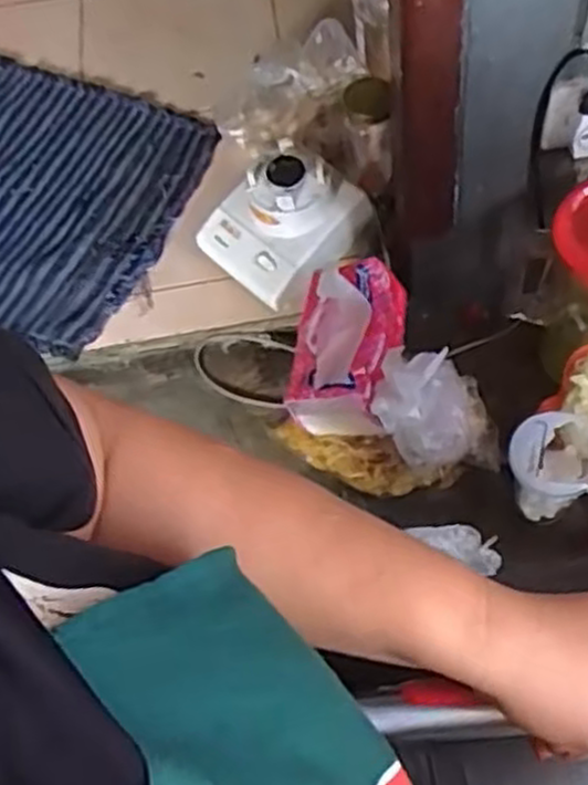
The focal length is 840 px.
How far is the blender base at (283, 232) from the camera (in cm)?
98.4
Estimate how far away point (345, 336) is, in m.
0.853
